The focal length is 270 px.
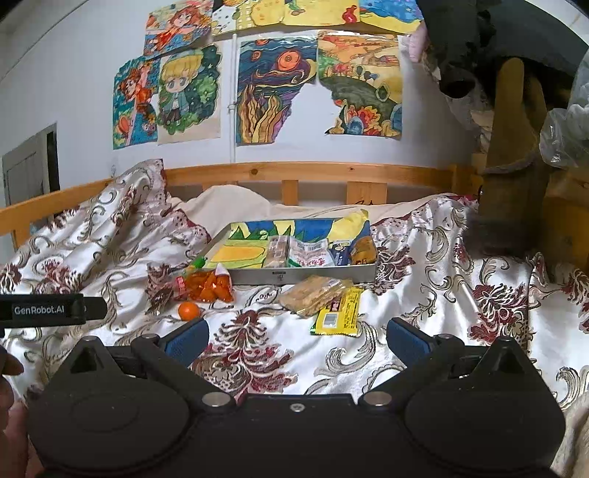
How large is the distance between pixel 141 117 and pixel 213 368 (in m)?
0.980

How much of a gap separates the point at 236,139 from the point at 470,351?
0.894 metres

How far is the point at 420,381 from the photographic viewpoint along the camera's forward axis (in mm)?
62

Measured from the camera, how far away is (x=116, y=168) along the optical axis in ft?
3.000

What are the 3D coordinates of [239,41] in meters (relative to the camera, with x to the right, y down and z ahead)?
(-0.198, -0.713, 0.703)

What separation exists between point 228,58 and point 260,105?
0.220 metres

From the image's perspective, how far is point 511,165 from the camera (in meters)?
0.320

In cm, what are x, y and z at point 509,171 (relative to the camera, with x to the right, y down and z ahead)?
(33.2, -13.0, 32.4)

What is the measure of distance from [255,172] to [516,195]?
68.2 cm

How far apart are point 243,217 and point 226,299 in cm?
33.5

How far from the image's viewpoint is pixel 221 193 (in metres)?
0.759

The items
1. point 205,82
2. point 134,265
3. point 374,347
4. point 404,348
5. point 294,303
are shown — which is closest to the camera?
point 404,348

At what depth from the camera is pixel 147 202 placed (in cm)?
69.1

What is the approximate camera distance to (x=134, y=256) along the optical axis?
1.602ft

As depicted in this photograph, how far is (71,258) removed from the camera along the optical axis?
1.278 feet

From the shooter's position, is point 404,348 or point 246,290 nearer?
point 404,348

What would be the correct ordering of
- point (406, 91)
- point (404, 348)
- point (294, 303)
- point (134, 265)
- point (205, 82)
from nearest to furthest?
point (404, 348), point (294, 303), point (134, 265), point (406, 91), point (205, 82)

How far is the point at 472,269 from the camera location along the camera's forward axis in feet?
1.326

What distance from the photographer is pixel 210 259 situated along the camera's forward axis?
59.8cm

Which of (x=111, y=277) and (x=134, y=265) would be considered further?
(x=134, y=265)

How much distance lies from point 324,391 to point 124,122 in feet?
3.749

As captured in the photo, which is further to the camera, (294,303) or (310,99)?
(310,99)

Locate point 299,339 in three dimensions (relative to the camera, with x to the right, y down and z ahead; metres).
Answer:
(0.002, 0.106, 0.332)
